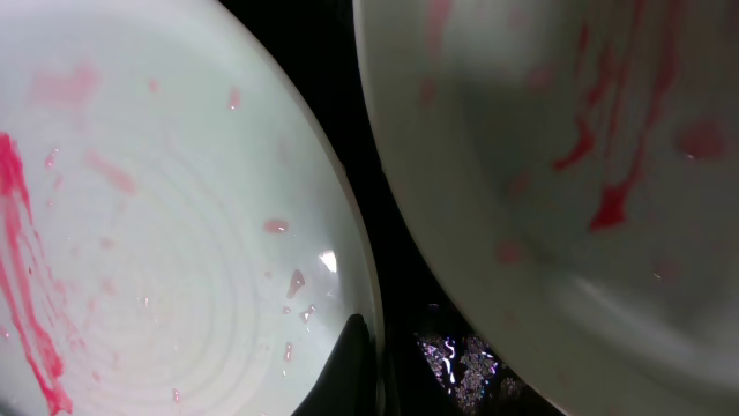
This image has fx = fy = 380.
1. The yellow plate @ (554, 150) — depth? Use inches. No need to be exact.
It's about 3 in away.
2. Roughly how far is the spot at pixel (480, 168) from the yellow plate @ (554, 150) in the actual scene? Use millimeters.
Somewhere around 16 mm.
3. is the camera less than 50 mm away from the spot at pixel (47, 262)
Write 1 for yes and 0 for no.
0
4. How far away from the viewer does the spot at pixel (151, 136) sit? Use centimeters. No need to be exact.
It's roughly 10 cm from the lens.
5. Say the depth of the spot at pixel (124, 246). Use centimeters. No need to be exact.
The spot at pixel (124, 246) sits about 11 cm away.
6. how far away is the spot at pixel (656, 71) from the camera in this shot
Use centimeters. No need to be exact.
Approximately 7 cm.
